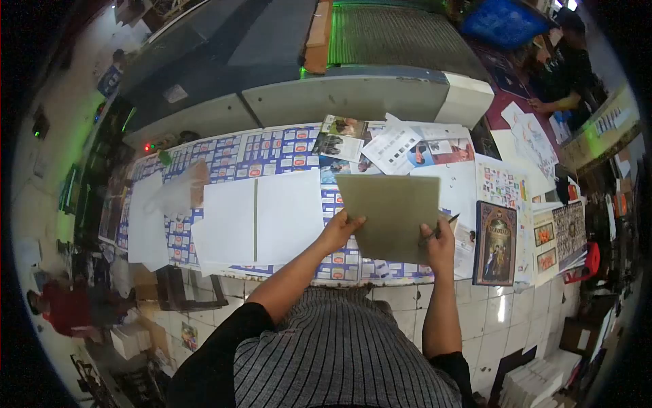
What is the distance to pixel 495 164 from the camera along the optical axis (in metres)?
0.656

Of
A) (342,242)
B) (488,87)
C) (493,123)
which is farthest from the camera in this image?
(493,123)

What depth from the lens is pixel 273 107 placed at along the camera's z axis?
29.92 inches

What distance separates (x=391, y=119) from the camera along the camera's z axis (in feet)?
2.505

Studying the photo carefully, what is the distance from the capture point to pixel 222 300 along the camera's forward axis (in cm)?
125.9

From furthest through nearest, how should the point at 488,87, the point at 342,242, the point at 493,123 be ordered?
the point at 493,123 → the point at 488,87 → the point at 342,242

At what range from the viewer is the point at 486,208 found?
59.2 cm

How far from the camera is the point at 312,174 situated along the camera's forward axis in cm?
72.7

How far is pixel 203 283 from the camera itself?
136.4 centimetres

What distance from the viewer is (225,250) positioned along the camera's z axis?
2.235ft

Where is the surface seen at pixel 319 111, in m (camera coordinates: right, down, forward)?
(-0.047, -0.380, 0.782)

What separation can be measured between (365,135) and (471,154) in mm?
438

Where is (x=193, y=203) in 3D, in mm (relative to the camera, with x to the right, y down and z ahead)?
(-547, -8, 704)

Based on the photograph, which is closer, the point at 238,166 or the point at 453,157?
the point at 453,157

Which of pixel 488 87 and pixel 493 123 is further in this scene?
pixel 493 123

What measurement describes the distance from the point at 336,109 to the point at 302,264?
0.613 meters

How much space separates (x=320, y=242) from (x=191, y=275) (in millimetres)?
1590

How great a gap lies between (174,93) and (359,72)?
774mm

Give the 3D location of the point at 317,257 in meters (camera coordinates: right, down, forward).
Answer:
(-0.031, 0.112, 0.447)

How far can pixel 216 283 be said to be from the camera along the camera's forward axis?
121.7cm

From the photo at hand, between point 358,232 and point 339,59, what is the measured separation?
701 mm

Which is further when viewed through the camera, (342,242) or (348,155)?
(348,155)

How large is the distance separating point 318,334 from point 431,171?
0.630m
